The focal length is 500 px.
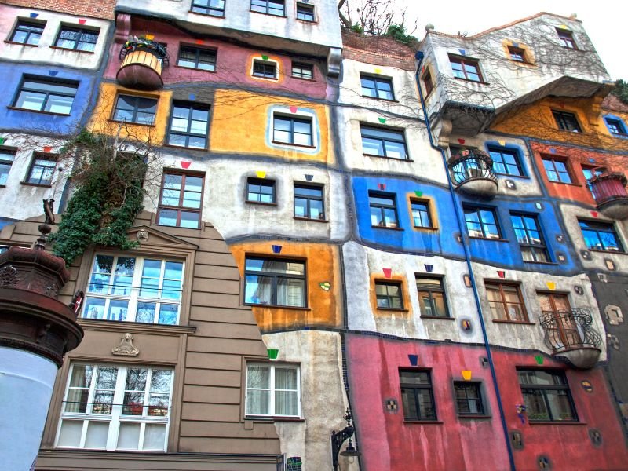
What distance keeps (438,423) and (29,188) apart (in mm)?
12352

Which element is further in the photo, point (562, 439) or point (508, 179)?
point (508, 179)

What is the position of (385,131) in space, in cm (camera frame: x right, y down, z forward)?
(266, -386, 1870)

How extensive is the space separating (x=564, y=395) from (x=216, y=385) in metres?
9.96

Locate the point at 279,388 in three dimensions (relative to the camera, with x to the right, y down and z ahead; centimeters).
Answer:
(-85, 375, 1234)

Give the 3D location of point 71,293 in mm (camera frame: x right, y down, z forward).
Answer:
(-5787, 1374, 12016)

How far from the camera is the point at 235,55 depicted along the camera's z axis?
18656 mm

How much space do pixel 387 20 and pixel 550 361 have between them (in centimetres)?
2211

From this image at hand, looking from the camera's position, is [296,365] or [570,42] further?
[570,42]

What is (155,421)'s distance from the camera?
11086mm

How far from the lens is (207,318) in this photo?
12.6 metres

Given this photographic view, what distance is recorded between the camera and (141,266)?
1299 centimetres

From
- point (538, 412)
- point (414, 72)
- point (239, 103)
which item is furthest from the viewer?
point (414, 72)

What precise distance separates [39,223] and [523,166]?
1653cm

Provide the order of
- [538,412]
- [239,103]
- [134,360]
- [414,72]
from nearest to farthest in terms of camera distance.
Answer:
[134,360], [538,412], [239,103], [414,72]

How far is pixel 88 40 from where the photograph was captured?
57.9 ft

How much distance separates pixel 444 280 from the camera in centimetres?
1534

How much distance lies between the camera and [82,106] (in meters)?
15.6

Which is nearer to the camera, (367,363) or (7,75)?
(367,363)

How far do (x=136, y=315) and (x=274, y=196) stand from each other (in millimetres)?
5467

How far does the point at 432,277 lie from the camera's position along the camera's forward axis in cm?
1540

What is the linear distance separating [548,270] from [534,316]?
2.00 m

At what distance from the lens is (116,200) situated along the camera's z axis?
44.6 ft
